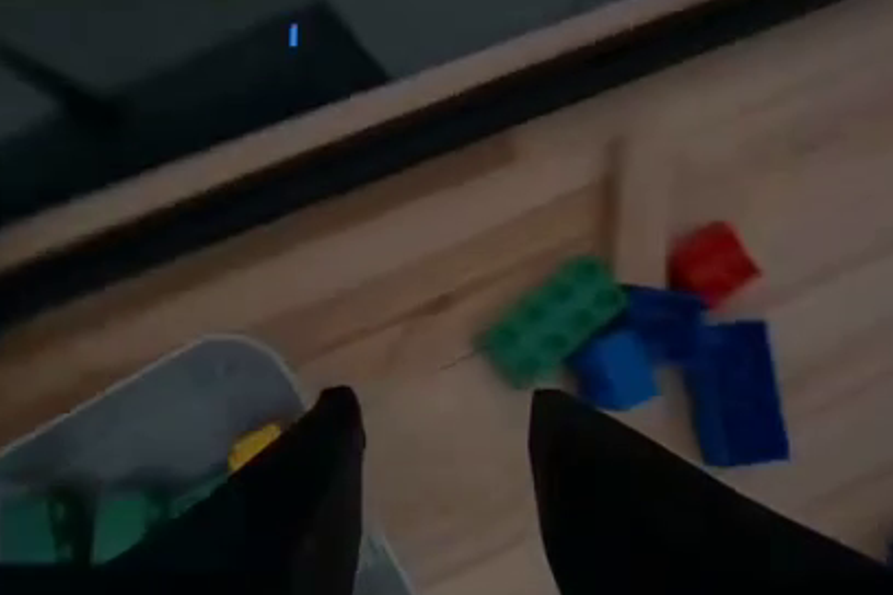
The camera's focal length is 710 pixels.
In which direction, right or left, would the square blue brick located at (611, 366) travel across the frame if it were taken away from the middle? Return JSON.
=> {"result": "right"}
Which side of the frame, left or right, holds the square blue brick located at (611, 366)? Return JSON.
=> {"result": "right"}
